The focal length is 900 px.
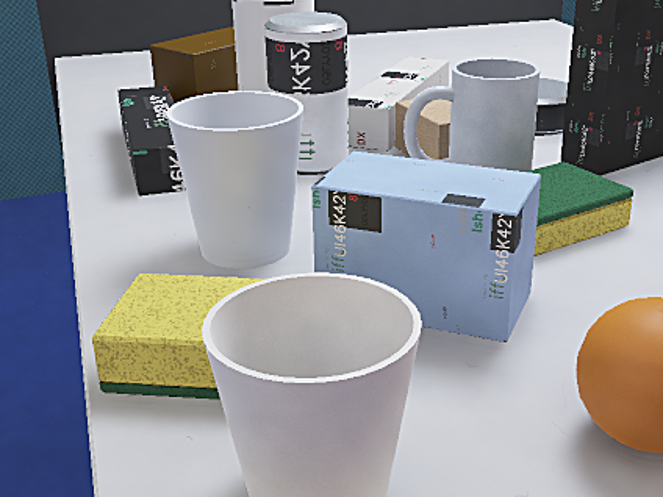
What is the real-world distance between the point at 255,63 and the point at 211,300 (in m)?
0.362

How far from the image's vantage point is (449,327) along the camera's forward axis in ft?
1.679

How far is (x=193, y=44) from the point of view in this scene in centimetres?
86.8

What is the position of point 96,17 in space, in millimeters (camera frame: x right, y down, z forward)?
(-293, -287, 1140)

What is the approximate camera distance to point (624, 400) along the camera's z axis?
0.382m

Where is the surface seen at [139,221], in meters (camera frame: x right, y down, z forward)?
(-0.142, -0.020, 0.671)

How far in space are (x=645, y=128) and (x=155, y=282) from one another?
45.1cm

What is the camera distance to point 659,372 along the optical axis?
0.374 m

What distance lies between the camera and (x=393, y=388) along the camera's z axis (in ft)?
1.116

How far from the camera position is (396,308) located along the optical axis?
0.378 metres

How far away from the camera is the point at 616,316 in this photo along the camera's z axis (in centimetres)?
40.1

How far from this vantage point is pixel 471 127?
0.664 metres

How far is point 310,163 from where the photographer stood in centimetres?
74.2

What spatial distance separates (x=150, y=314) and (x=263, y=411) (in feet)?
0.513

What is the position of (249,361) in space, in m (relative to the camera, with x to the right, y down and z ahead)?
(-0.036, 0.050, 0.392)
